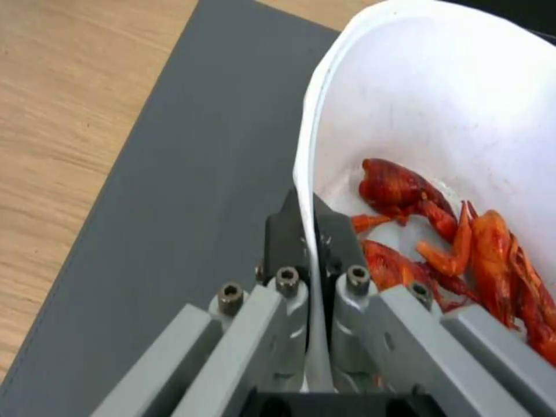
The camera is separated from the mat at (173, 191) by 19.9 centimetres.
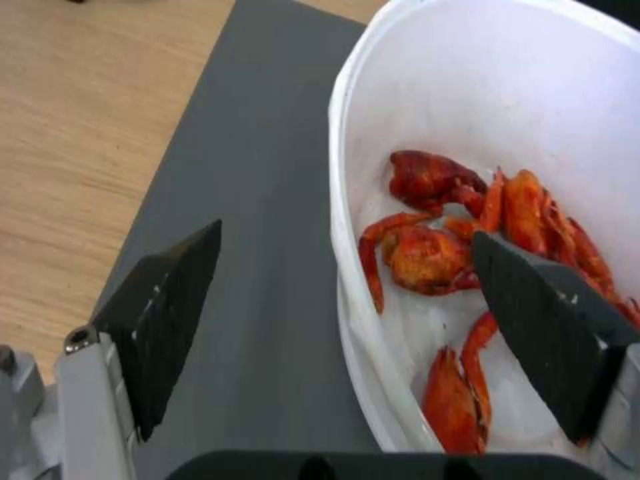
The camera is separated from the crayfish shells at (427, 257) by 16.9 centimetres.
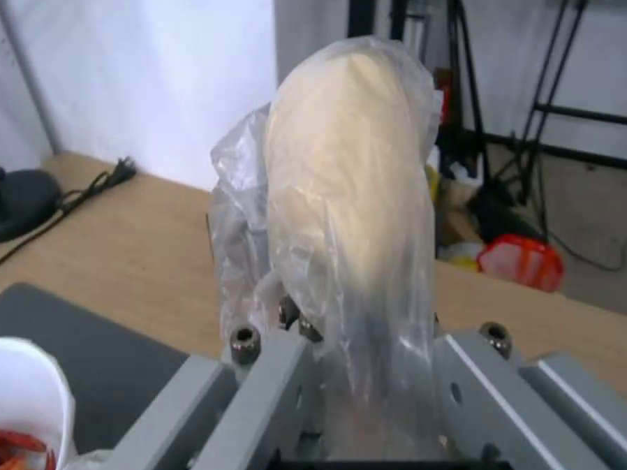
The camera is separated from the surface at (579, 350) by 44.3 centimetres.
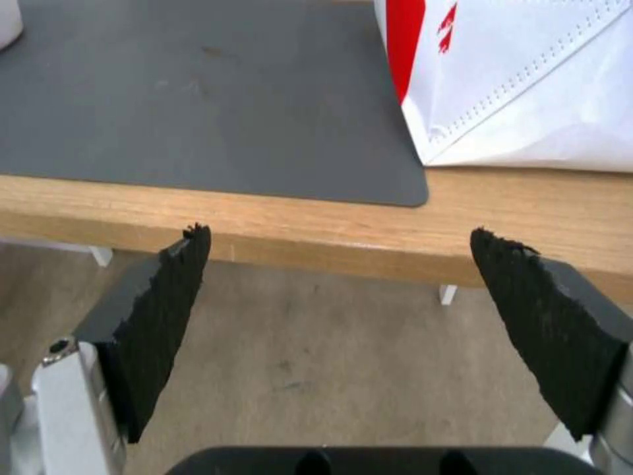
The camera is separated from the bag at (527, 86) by 21.6 centimetres.
